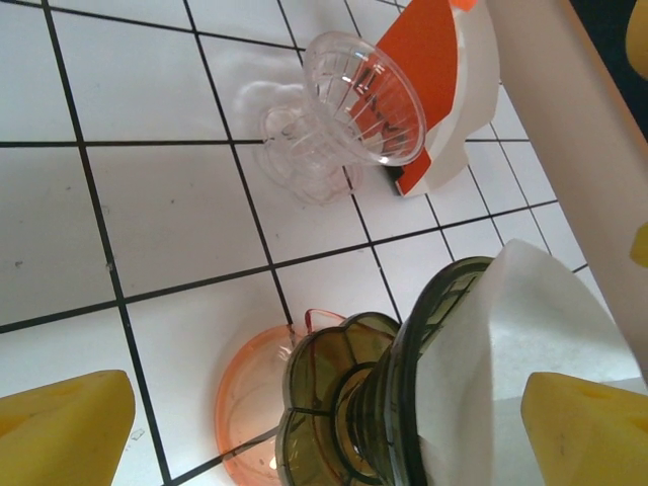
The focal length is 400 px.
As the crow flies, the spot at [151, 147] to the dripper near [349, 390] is two hundred millimetres.
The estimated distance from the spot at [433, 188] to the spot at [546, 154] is three hundred forty-seven millimetres.
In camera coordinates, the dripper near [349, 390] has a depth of one hundred seventy-six millimetres.
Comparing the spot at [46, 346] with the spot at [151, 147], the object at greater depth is the spot at [151, 147].
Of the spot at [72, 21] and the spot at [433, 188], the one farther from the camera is the spot at [433, 188].
